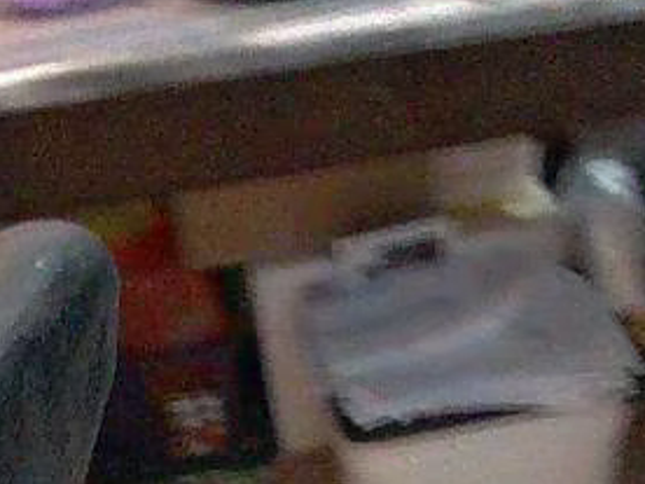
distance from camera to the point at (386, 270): 1107 mm
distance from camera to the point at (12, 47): 545 mm
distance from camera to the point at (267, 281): 1115 mm
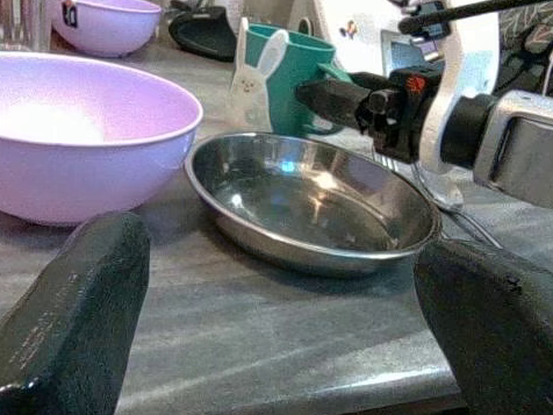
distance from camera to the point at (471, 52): 273 mm
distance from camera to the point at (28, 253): 220 mm
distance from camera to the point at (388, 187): 332 mm
